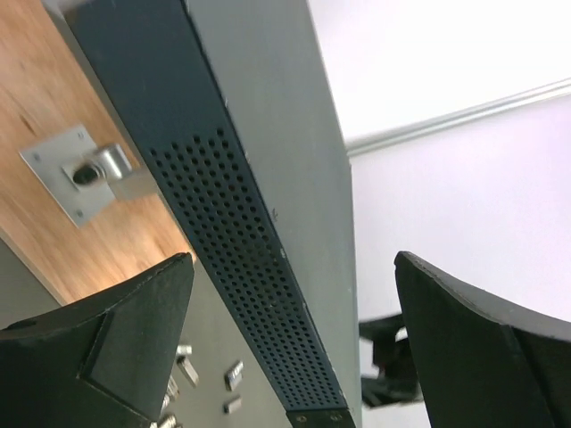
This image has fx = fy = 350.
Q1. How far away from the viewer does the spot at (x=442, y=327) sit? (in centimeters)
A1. approximately 9.9 cm

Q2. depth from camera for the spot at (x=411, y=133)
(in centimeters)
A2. approximately 97.6 cm

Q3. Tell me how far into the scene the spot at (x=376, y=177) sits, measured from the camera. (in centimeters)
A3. approximately 100.9 cm

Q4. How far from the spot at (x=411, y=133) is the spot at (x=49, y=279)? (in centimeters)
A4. approximately 90.4 cm

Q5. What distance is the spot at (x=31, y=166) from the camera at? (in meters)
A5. approximately 0.372 m

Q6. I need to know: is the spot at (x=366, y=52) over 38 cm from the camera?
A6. yep

